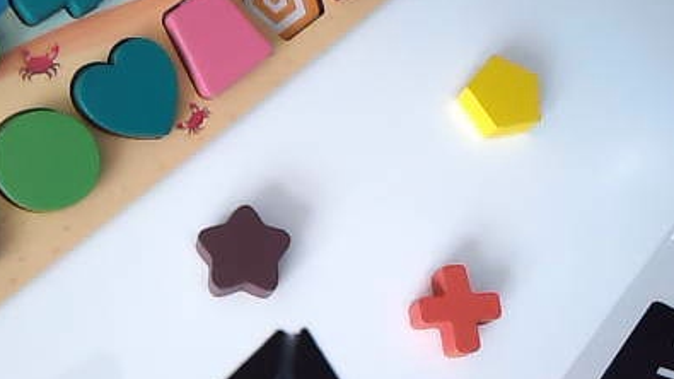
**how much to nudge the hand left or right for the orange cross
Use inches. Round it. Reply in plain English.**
Estimate: 2 in right.

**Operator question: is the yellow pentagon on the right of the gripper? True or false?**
true

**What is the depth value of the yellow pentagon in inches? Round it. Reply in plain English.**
Depth: 13 in.

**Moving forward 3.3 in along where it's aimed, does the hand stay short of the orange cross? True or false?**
true

